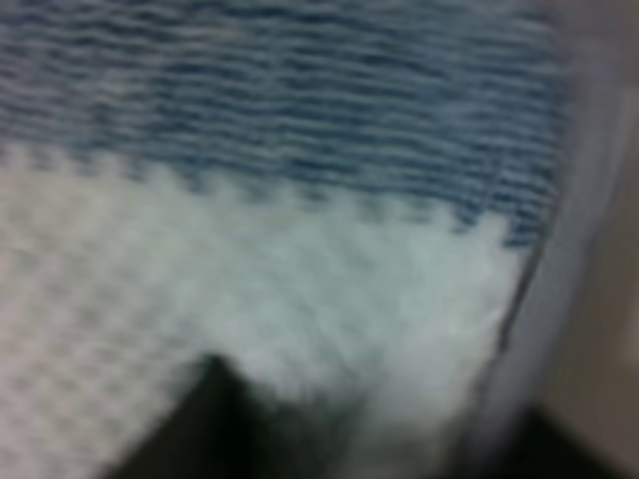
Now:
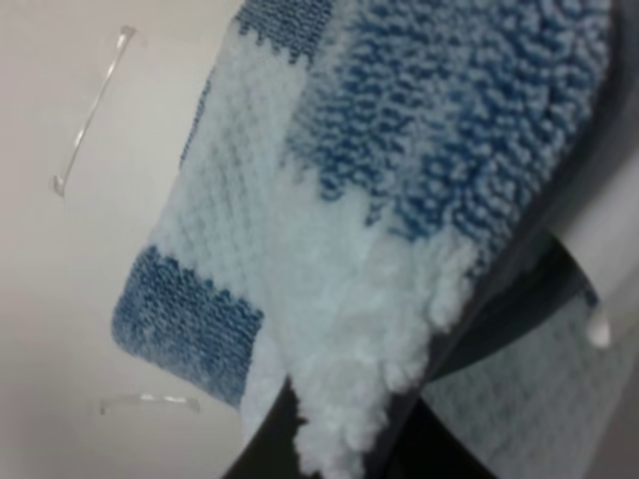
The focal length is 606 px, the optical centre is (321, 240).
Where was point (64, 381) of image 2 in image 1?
out of view
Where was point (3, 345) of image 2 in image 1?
out of view
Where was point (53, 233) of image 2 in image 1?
out of view
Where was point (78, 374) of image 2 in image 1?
out of view
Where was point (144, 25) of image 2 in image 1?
out of view
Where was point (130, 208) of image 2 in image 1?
out of view
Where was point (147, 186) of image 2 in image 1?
out of view
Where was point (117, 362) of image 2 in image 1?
out of view
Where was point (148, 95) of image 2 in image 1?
out of view
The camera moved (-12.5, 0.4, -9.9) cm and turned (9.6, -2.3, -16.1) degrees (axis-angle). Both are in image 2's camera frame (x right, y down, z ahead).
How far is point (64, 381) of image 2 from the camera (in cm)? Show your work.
In image 1: out of view, so can't triangulate
Depth ≈ 28.6 cm
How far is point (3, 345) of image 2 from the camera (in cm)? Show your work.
In image 1: out of view, so can't triangulate
Depth ≈ 29.5 cm
